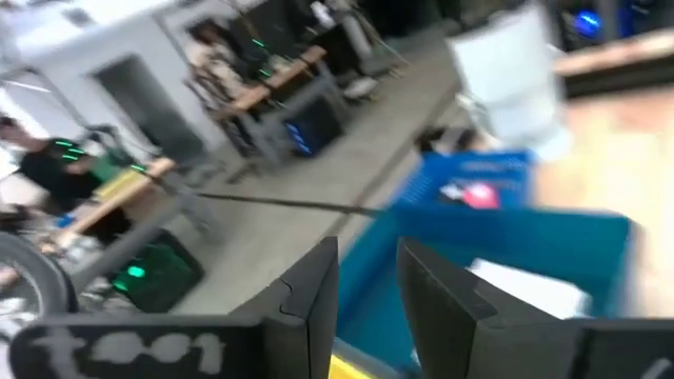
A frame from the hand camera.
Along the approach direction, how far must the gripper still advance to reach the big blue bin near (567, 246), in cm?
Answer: 17.1 cm.
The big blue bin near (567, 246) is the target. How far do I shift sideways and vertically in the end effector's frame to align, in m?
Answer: 0.192 m to the right; 0.093 m down.
